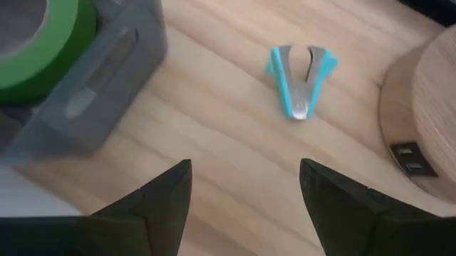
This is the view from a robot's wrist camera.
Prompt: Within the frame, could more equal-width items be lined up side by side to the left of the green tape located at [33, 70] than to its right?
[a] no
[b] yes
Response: [a]

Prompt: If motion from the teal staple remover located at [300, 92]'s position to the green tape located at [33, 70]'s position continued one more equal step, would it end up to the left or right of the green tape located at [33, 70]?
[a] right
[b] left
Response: [b]

